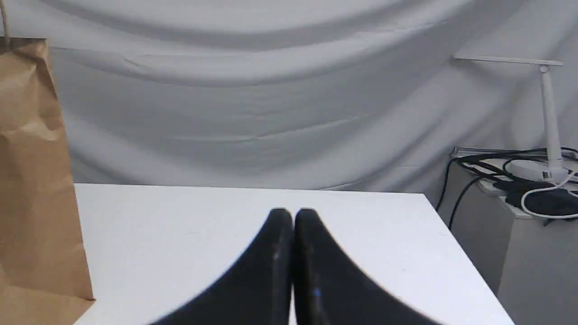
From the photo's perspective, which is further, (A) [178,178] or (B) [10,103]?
(A) [178,178]

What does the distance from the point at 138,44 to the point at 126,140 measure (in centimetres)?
28.5

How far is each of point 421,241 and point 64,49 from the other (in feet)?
3.29

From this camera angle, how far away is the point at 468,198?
1.14m

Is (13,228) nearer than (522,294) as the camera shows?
Yes

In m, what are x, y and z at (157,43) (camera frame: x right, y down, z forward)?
(-0.360, -0.253, 1.092)

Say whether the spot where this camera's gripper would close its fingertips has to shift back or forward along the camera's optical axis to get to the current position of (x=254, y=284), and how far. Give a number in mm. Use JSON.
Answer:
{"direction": "back", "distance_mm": 47}

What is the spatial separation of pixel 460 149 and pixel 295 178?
532 millimetres

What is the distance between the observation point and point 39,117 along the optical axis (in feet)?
1.13

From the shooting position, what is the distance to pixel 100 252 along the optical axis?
515 millimetres

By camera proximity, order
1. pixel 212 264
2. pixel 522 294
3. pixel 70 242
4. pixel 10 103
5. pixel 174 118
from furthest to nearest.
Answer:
pixel 174 118
pixel 522 294
pixel 212 264
pixel 70 242
pixel 10 103

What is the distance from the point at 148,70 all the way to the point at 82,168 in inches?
14.93

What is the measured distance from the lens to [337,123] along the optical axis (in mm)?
1242

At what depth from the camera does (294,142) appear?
1.25 meters

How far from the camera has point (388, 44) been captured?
3.701 ft

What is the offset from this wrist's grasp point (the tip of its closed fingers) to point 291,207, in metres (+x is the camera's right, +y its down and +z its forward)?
(-0.004, 0.078, 0.520)

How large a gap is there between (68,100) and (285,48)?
614mm

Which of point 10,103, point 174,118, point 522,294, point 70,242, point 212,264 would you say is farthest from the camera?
point 174,118

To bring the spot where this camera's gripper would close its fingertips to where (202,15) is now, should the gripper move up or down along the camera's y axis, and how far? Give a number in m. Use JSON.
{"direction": "up", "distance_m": 0.351}

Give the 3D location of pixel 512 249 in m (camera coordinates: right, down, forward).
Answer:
(0.516, 0.262, 0.976)

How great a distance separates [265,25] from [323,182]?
53.1cm

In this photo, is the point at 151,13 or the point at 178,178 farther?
the point at 178,178

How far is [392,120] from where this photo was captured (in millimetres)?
1262

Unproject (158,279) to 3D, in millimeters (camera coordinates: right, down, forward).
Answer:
(-154, 161, 471)

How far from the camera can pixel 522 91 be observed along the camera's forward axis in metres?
1.25

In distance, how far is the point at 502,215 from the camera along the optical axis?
1.00 meters

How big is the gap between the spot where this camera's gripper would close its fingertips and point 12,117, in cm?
30.6
